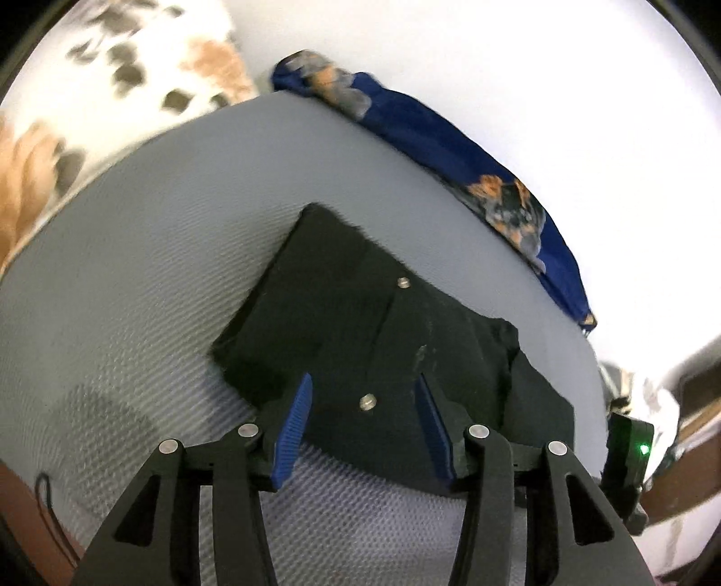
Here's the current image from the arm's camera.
Measured from the camera, pixel (455, 476) is 2.5 in away.
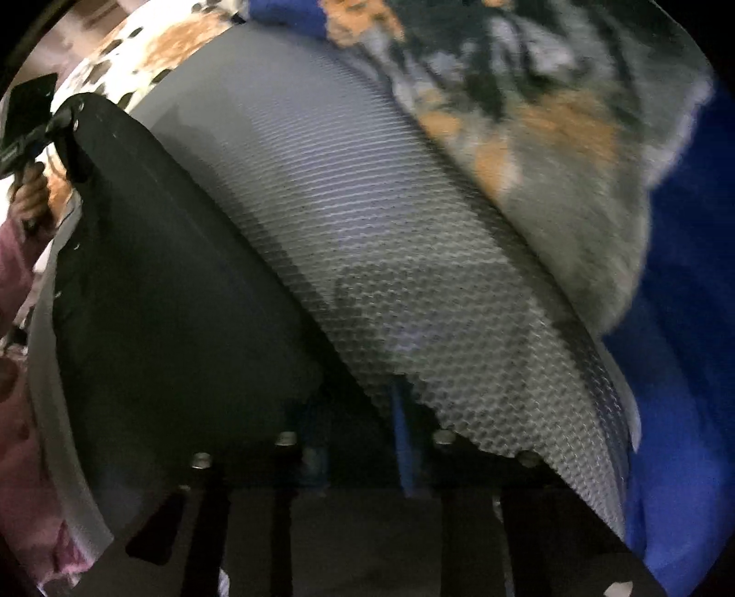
Measured from the camera, pixel (244, 324) is 5.3 in away.
